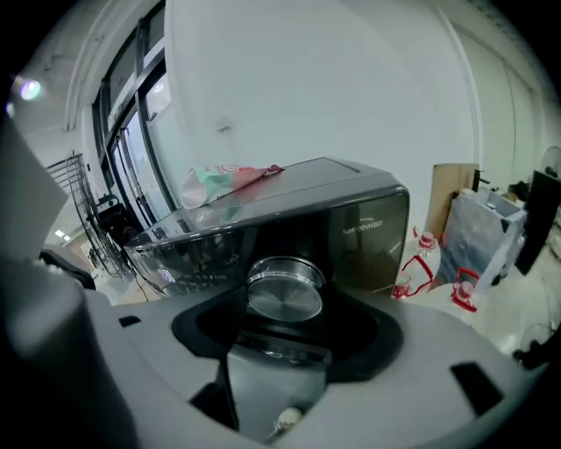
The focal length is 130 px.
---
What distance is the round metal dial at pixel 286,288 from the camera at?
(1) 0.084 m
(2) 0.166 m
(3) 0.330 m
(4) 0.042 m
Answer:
1
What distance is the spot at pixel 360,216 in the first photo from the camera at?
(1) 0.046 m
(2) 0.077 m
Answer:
2
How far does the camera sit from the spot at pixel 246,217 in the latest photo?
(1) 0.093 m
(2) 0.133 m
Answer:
1
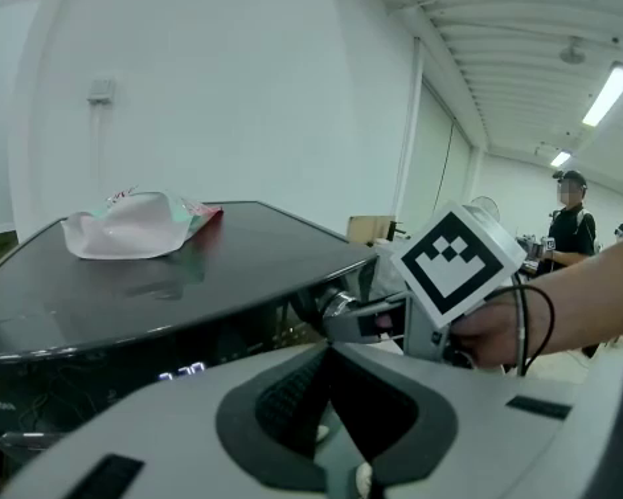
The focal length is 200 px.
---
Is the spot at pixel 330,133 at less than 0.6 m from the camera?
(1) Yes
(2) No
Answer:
2
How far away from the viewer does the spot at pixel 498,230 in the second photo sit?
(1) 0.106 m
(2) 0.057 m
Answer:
1
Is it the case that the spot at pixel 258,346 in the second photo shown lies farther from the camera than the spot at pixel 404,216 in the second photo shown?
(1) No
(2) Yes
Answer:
1
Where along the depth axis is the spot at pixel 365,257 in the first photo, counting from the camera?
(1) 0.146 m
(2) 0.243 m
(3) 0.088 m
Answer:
3
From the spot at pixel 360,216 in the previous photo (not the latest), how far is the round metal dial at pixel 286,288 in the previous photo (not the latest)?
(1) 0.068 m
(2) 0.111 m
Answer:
1
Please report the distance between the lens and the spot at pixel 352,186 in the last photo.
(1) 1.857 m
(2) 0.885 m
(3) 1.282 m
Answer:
3
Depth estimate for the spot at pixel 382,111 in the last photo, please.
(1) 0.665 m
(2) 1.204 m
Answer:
2
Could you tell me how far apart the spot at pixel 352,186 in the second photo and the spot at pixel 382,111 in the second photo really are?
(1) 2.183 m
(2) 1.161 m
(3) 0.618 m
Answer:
3
